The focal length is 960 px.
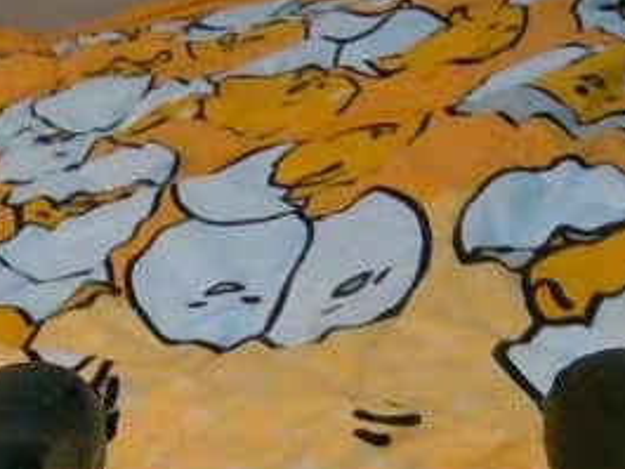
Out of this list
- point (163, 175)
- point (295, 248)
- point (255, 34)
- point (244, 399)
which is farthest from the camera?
point (255, 34)

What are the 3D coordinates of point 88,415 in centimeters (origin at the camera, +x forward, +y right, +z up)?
(9.7, -2.3, -1.9)

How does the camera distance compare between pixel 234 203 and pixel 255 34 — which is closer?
pixel 234 203

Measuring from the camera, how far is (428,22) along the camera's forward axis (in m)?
0.896

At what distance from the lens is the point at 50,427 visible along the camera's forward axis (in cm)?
8.4

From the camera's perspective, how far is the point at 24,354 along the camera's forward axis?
46.6 centimetres

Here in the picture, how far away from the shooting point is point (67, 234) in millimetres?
652

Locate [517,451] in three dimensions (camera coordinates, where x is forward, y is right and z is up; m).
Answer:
(0.331, 0.071, -0.076)

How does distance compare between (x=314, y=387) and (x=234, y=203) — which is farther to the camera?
(x=234, y=203)

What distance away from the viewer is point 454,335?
44.0cm

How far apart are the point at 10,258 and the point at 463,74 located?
1.200 feet

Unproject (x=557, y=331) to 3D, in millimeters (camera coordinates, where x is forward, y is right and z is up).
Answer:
(430, 108, -44)

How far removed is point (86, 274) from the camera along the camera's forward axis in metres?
0.587

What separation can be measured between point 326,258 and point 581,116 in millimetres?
200

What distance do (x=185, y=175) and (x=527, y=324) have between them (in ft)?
1.096

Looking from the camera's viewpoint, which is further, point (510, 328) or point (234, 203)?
point (234, 203)

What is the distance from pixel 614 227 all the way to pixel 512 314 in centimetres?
8.5

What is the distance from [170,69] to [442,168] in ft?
1.484

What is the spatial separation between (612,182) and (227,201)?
0.239 metres

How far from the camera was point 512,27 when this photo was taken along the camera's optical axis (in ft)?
2.689

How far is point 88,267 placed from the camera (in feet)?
1.957

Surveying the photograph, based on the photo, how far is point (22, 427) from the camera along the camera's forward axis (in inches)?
3.21

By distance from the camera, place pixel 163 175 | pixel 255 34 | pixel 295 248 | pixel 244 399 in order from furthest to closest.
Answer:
pixel 255 34
pixel 163 175
pixel 295 248
pixel 244 399
